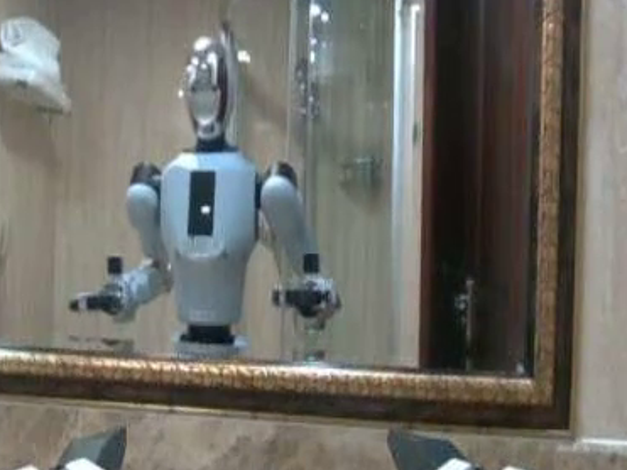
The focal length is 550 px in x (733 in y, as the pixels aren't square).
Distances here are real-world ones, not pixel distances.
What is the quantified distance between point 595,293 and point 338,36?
6.604 ft

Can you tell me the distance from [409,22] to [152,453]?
6.660ft

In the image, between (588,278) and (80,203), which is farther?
(80,203)

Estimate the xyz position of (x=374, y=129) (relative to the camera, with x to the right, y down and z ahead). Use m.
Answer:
(0.262, -0.357, 2.607)

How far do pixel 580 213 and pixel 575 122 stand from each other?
0.266ft

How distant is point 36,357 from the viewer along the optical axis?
2.199ft

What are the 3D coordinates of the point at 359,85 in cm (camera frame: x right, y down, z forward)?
(19.3, -50.7, 260.2)

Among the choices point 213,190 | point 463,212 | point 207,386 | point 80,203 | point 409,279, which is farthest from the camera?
point 80,203

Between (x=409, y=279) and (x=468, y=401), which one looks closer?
(x=468, y=401)

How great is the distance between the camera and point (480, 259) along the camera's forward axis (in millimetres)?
1719

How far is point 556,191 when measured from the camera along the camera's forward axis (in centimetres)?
69.2

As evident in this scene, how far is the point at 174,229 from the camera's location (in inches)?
60.85

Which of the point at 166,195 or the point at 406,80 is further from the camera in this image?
the point at 406,80

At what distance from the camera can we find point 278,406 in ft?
2.264

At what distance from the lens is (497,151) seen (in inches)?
63.78

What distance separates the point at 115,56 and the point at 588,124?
3004 millimetres

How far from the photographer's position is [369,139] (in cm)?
258.0

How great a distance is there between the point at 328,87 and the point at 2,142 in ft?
5.247

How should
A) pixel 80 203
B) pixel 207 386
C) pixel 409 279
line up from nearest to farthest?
pixel 207 386, pixel 409 279, pixel 80 203

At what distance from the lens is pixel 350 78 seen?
2.598m

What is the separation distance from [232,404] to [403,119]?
6.034ft

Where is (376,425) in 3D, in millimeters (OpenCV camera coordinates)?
(73, 176, 690)

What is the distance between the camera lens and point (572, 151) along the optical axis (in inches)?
27.63
